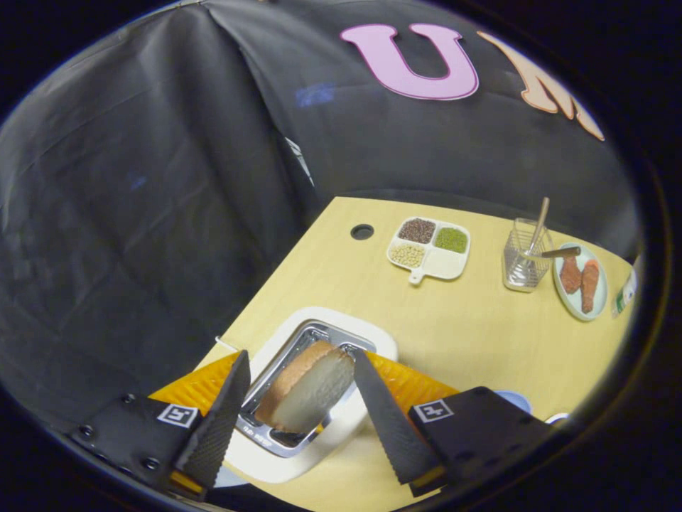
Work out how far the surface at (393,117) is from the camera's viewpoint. ~50.7 cm.
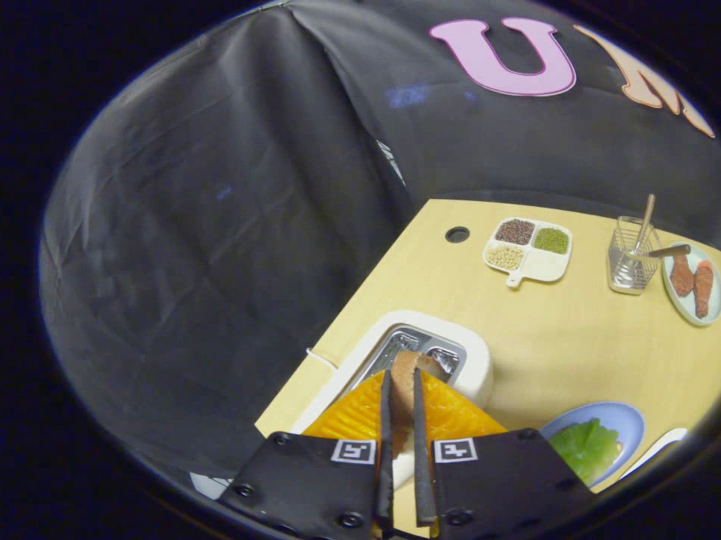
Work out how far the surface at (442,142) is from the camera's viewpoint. ~56.2 cm.
